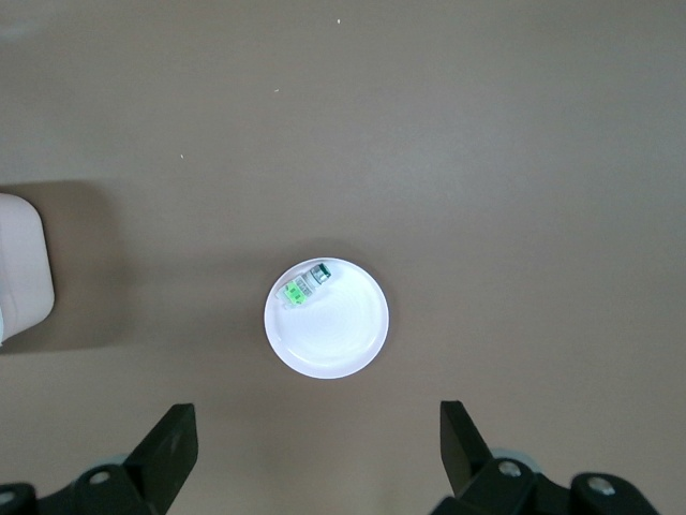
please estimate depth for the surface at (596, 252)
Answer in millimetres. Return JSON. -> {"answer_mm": 613}
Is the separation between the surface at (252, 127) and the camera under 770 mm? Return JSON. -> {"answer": true}
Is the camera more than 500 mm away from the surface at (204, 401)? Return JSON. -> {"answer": true}
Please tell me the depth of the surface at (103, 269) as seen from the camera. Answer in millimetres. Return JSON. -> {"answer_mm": 629}
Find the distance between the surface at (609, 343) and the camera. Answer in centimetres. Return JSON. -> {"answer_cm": 63.2}
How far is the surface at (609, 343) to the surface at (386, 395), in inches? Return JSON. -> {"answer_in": 13.8}
